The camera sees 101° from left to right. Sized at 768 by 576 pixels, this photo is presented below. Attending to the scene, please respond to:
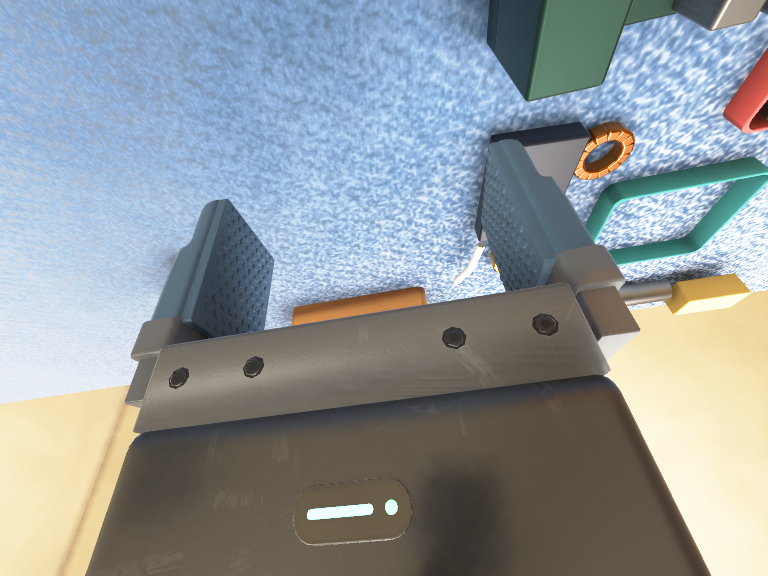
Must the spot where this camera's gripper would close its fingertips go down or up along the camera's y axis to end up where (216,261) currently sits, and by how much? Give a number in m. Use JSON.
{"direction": "down", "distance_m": 0.023}

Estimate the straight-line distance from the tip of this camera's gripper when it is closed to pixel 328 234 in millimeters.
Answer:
158

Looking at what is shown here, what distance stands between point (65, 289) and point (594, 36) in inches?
17.78

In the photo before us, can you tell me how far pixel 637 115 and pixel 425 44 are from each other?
15.3 centimetres

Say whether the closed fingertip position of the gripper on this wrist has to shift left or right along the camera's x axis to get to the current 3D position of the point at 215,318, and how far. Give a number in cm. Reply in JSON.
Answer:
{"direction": "left", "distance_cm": 4.5}

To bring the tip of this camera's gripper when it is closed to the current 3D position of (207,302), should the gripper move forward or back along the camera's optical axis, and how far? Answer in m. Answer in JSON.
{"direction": "back", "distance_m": 0.032}

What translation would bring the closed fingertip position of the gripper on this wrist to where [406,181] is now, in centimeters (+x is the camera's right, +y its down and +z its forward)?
(2.5, -4.9, 11.2)

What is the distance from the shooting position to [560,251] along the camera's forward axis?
7.7cm

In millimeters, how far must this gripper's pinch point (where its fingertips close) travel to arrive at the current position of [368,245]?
168

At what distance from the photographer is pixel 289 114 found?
7.56 inches

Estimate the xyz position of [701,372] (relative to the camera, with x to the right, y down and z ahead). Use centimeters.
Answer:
(153.4, 40.8, 152.0)

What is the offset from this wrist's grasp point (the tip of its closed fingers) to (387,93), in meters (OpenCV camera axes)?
(0.010, -0.084, 0.059)

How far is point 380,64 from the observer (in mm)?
174

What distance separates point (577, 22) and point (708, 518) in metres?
1.941

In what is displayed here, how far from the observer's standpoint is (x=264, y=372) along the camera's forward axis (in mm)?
67

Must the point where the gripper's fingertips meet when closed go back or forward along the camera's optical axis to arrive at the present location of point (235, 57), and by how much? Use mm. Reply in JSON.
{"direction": "forward", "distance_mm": 39}

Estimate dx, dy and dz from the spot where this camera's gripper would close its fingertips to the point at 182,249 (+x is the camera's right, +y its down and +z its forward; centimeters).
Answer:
(-5.9, 1.9, -2.3)

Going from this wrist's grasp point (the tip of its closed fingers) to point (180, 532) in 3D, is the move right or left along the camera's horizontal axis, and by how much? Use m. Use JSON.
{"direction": "left", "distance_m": 0.026}

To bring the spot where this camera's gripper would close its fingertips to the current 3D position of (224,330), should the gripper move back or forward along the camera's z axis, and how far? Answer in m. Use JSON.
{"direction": "back", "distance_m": 0.026}

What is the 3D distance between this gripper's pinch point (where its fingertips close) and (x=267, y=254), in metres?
0.048
